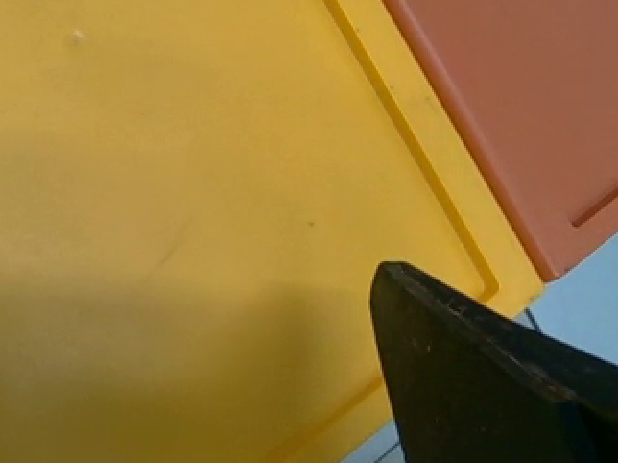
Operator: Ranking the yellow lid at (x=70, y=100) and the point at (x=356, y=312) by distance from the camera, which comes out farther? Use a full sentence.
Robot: Depth comparison of the yellow lid at (x=70, y=100) and the point at (x=356, y=312): the farther is the point at (x=356, y=312).
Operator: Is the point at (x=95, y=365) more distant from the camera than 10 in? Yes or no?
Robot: no
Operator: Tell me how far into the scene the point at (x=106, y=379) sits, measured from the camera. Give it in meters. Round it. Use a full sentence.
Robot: Along the camera's viewing axis, the point at (x=106, y=379) is 0.16 m out.
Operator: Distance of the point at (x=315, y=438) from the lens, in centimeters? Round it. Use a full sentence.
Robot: The distance between the lens and the point at (x=315, y=438) is 17 cm.
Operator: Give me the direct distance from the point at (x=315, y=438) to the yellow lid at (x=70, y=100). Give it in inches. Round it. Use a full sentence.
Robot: The estimated distance from the yellow lid at (x=70, y=100) to the point at (x=315, y=438) is 4 in.
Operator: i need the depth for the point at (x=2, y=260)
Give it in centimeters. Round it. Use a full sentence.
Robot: The point at (x=2, y=260) lies at roughly 15 cm from the camera.
